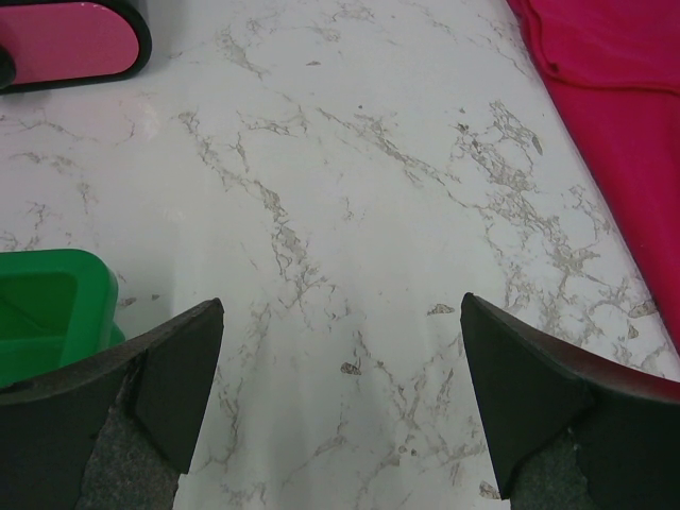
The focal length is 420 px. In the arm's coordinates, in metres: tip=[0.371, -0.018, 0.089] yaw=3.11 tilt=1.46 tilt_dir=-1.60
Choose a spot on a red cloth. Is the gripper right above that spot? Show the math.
Red cloth: at (606, 55)
Spot straight below the gripper: (334, 374)
Offset right in the picture ≈ 0.224 m
Offset up in the picture ≈ 0.266 m
Picture right, in the arm's axes = (cos(yaw), sin(yaw)) = (cos(3.11), sin(3.11)) = (-1.000, 0.032)
Picture up, in the arm's axes = (-sin(yaw), cos(yaw)) = (-0.032, -1.000)
Move = offset right · picture right + offset up · picture up = 0.224 · (-1.000, 0.032) + 0.266 · (-0.032, -1.000) = (-0.233, -0.259) m
Target = tip + move = (0.371, -0.018) + (-0.233, -0.259) = (0.138, -0.277) m
Length of the move = √((-0.233)² + (-0.259)²) = 0.348 m
Lined up (within 0.02 m)? 0.348 ≥ 0.02, so no
